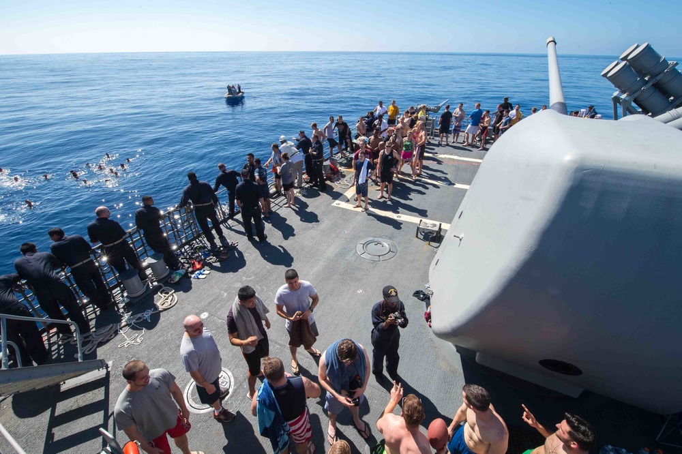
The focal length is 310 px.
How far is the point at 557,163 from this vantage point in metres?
2.75

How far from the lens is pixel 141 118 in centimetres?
4762

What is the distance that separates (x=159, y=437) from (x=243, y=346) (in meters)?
1.31

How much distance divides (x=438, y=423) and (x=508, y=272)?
6.19 ft

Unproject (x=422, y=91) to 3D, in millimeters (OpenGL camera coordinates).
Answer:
(16494, 27398, -61906)

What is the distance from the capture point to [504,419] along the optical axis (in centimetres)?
430

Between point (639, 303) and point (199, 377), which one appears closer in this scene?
point (639, 303)

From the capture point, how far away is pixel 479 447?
3.00 m

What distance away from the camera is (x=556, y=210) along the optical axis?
268 centimetres

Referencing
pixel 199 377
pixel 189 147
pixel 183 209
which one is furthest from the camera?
pixel 189 147

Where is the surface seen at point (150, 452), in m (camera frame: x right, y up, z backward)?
(-2.19, -2.59, -3.52)

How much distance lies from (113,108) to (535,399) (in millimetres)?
72022

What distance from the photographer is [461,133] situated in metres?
20.5

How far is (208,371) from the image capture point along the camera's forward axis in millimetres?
3963

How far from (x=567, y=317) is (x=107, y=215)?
25.9ft

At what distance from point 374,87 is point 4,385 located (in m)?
78.2

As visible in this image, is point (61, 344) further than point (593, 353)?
Yes

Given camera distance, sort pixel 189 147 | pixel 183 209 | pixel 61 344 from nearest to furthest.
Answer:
pixel 61 344, pixel 183 209, pixel 189 147

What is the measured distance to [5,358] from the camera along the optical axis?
3.64m

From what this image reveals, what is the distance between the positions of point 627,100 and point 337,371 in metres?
7.64

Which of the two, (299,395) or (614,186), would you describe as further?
(299,395)

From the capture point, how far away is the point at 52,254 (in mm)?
5648

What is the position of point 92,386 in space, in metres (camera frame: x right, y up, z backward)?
(-3.99, -2.57, -4.91)
